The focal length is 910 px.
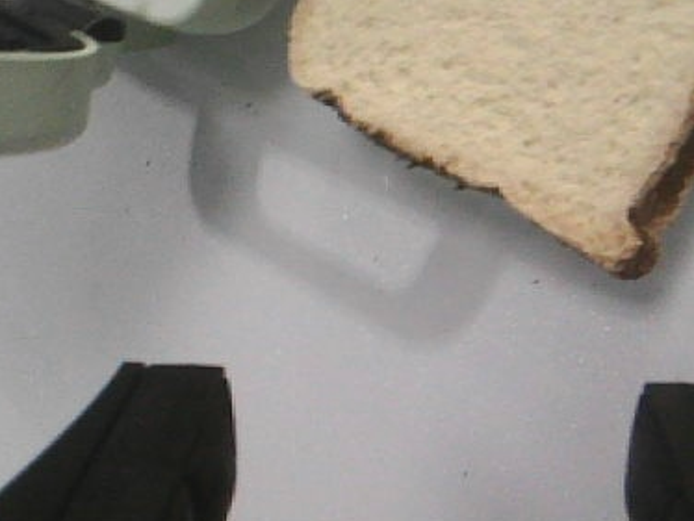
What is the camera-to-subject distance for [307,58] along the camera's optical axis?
0.880 ft

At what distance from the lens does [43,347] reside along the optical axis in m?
0.471

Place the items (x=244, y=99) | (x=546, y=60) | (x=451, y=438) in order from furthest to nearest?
(x=244, y=99), (x=451, y=438), (x=546, y=60)

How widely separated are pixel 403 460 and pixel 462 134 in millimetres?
121

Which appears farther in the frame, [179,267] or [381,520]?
[179,267]

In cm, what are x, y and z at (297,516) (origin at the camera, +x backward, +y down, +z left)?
(-33.7, 9.2, 1.7)

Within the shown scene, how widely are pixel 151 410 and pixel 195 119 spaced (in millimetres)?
288

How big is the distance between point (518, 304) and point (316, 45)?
9.7 cm

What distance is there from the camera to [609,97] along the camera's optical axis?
202 mm

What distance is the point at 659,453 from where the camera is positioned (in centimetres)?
9.8

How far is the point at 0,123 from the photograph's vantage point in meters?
0.259

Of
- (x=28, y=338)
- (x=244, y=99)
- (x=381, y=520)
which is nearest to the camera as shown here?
(x=381, y=520)

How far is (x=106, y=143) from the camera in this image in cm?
42.8

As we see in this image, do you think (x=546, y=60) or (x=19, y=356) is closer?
(x=546, y=60)

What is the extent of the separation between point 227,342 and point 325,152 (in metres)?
0.091

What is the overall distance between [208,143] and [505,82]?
17.6 cm

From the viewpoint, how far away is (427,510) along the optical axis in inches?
11.49

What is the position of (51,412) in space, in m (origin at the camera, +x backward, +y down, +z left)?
(-0.466, 0.074, 0.143)

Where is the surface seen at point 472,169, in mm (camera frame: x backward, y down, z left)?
(-221, -22, -31)

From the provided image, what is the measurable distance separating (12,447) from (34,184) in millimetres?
138

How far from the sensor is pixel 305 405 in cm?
33.4

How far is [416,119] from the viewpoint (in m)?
0.239
